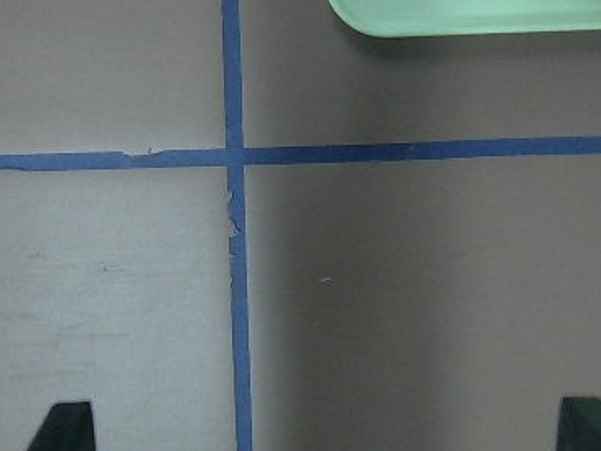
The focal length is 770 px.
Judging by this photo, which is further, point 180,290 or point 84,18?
point 180,290

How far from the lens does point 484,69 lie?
17.22 inches

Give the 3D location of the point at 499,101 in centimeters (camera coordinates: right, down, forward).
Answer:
(11.2, -7.0, 44.1)

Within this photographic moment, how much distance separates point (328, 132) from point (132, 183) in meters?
0.116

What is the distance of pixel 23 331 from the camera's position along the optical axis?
0.451 m

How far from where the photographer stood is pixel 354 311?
46.0 cm

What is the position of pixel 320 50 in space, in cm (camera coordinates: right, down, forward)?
(1.1, -9.8, 43.1)

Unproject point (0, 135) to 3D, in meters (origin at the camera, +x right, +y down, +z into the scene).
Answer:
(-0.170, -0.051, 0.431)

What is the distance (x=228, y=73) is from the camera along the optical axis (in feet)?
1.416

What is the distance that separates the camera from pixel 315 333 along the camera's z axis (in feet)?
1.514

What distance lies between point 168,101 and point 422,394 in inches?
9.11

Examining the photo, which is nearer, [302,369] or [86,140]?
[86,140]

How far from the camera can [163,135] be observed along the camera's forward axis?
436mm

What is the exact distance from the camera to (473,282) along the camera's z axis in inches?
18.11

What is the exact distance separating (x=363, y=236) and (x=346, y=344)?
67 millimetres

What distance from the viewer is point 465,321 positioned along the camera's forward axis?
0.464m

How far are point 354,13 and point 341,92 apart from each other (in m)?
0.043

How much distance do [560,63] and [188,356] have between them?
273 millimetres

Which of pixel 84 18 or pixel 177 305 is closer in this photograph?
pixel 84 18

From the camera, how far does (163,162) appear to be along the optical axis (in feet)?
1.438

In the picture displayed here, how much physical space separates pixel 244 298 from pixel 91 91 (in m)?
0.148
